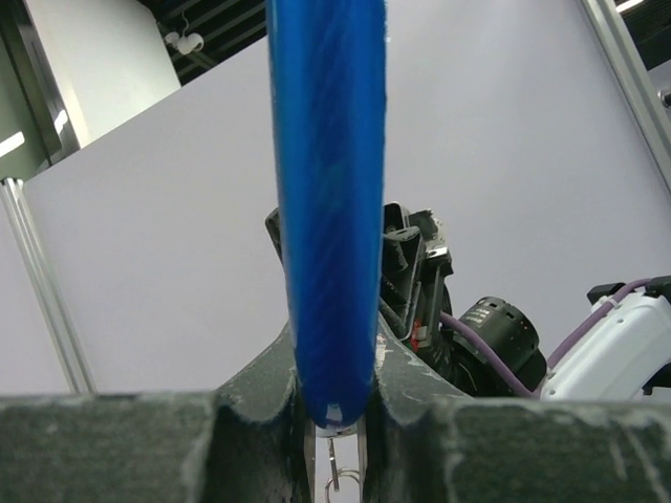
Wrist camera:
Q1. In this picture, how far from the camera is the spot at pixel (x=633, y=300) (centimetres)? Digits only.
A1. 37.6

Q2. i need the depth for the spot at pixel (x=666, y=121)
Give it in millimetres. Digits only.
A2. 586

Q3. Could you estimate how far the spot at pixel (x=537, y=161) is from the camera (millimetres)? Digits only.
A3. 638

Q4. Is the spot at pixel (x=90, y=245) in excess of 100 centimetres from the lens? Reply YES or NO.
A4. NO

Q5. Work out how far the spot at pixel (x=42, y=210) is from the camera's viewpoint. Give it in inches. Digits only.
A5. 34.3

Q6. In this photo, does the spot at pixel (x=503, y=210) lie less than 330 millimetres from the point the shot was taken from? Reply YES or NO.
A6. NO

